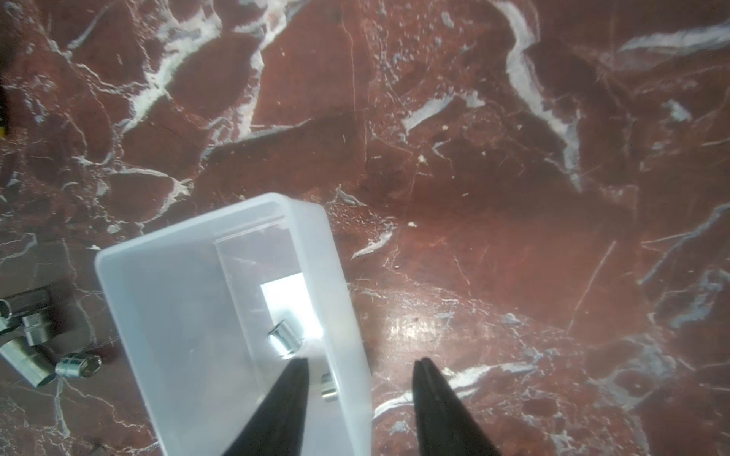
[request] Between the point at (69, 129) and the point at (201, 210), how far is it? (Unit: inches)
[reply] about 5.1 inches
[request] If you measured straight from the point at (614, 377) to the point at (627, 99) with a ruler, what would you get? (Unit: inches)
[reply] about 6.2 inches
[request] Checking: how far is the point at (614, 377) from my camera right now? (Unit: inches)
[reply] about 6.4 inches
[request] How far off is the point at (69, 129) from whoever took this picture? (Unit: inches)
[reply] about 8.2 inches
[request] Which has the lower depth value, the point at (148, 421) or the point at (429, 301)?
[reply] the point at (429, 301)
